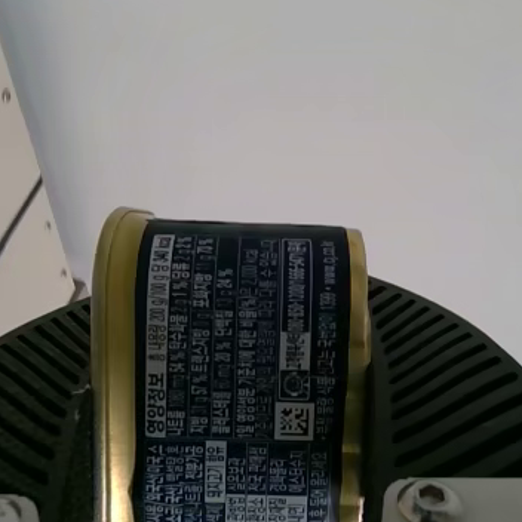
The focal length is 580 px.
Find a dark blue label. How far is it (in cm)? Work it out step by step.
Position in the image: (243, 306)
Endpoints: (138, 426), (341, 430)
Apparent span = sqrt((341 - 138)^2 + (430 - 426)^2) = 203 px
True span: about 3.5 cm
Distance from the camera = focal length * true span / apparent span = 580 * 3.5 / 203 = 10.0 cm
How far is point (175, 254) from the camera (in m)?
0.10
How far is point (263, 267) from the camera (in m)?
0.10
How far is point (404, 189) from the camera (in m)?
0.72
